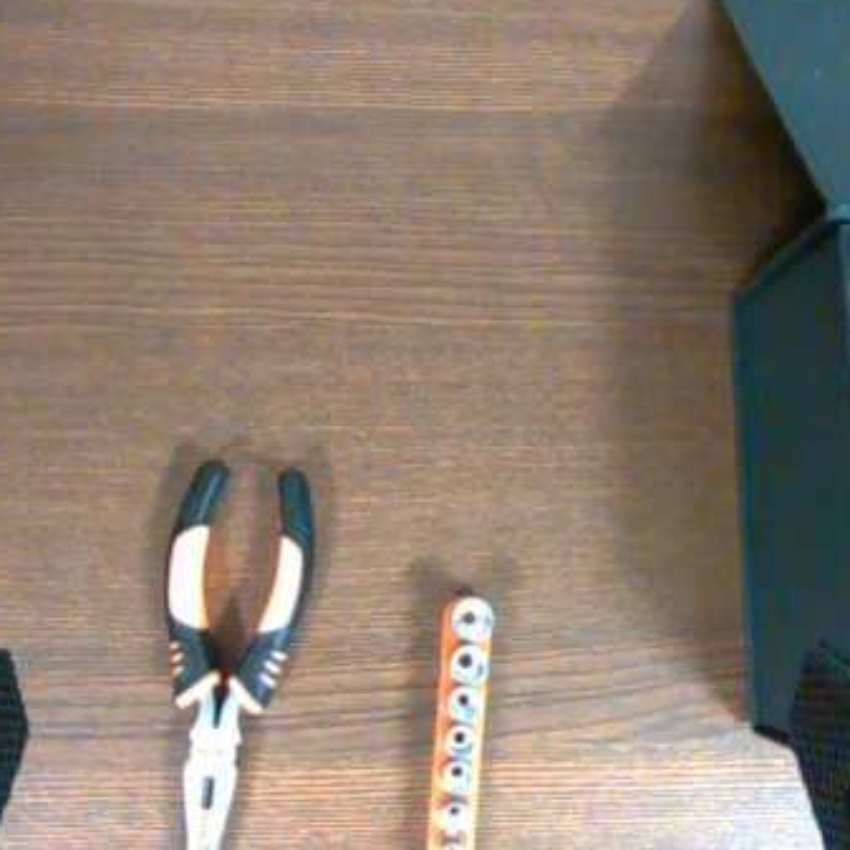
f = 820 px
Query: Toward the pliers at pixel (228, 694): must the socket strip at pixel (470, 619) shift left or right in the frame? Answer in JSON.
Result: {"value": "left"}
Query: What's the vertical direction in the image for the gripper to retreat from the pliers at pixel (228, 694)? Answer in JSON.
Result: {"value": "up"}
